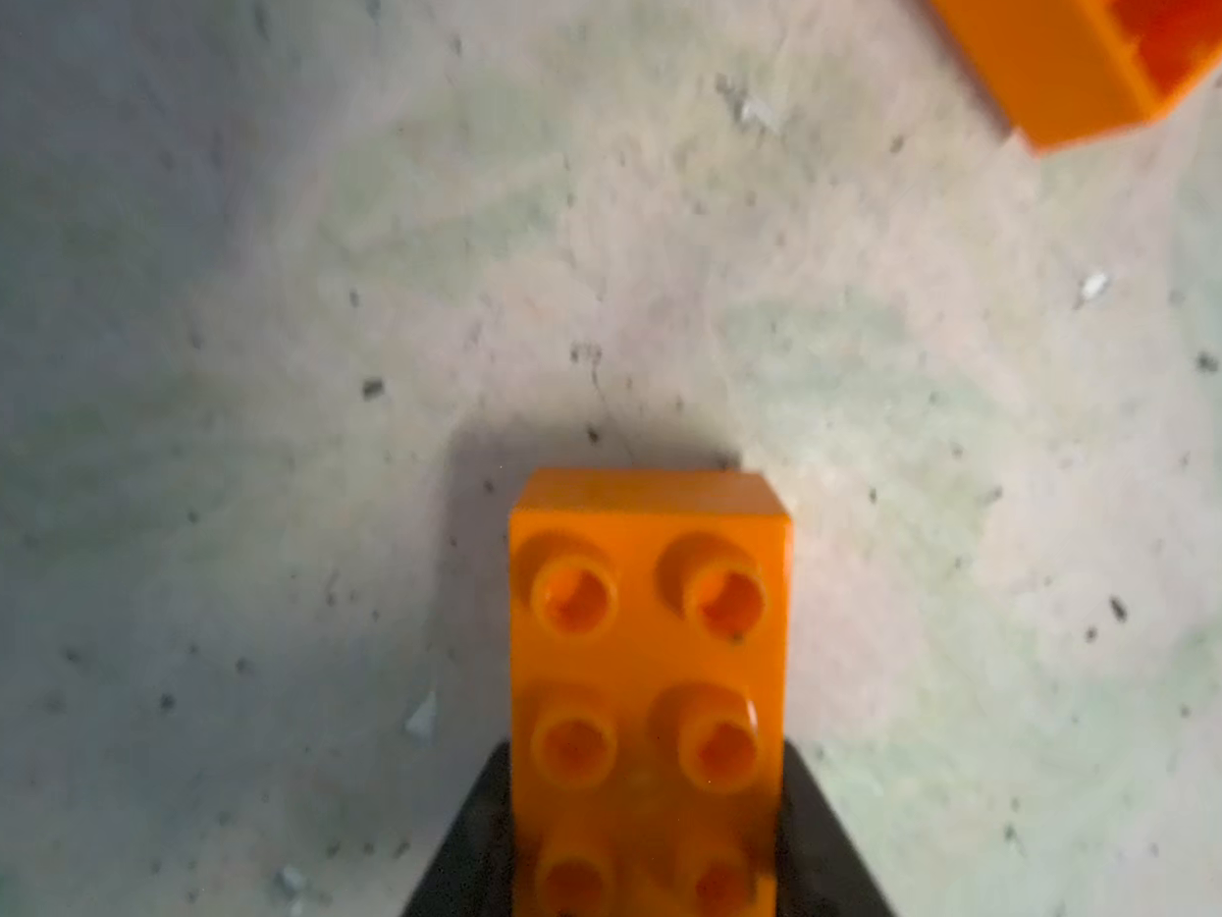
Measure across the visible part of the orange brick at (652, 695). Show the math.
Physical span ~ 3.1 cm
Edge pixels: (511, 695), (783, 695)
Span in the image = 783 - 511 = 272 px
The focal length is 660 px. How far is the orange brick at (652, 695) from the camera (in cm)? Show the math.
Depth = focal length * physical span / span in the image = 660 * 3.1 / 272 = 7.5 cm
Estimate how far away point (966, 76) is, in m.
0.086
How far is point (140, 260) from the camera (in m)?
0.079
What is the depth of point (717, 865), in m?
0.075
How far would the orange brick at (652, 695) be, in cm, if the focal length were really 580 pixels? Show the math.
Depth = focal length * physical span / span in the image = 580 * 3.1 / 272 = 6.6 cm
